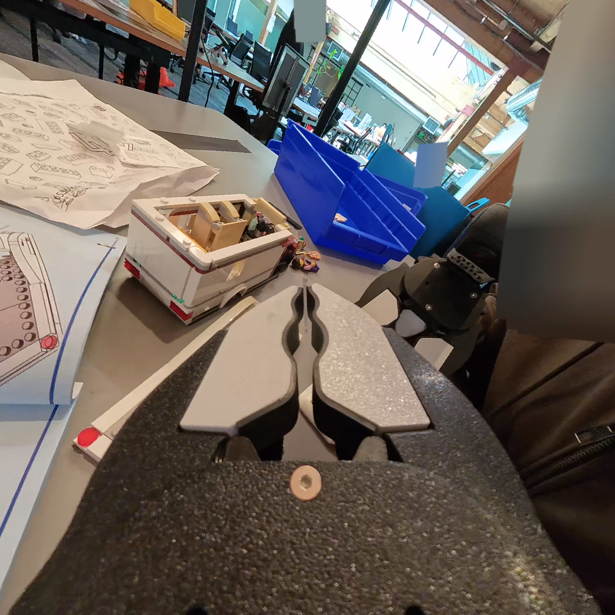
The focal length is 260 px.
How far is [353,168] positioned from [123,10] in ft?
6.60

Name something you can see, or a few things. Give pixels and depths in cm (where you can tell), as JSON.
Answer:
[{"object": "open booklet", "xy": [40, 299], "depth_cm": 12.0}, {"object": "thin clear pane", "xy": [305, 301]}, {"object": "white camper van", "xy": [199, 253], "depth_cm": 16.2}]

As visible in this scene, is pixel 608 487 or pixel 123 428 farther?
pixel 608 487

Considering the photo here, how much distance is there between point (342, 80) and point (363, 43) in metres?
0.15

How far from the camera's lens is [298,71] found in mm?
1571

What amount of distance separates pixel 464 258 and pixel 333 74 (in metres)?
6.52

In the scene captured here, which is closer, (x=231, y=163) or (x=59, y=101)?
(x=59, y=101)

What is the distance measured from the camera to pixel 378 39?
4840 millimetres

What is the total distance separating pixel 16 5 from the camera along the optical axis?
103.7 cm

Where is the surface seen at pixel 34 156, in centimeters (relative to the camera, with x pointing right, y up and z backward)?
(-23.4, 13.0, -22.1)

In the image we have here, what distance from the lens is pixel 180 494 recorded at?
4.8 centimetres

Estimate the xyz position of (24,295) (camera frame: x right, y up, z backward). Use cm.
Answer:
(-12.9, 0.6, -11.8)

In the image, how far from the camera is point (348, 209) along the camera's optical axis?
64.0 centimetres

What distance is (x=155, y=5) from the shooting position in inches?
63.83

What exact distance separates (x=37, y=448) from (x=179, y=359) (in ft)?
0.24

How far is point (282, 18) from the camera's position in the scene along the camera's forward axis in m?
4.97

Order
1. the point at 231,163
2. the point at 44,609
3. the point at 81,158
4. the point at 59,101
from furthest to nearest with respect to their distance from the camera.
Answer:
1. the point at 231,163
2. the point at 59,101
3. the point at 81,158
4. the point at 44,609

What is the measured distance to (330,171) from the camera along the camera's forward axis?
0.39 metres
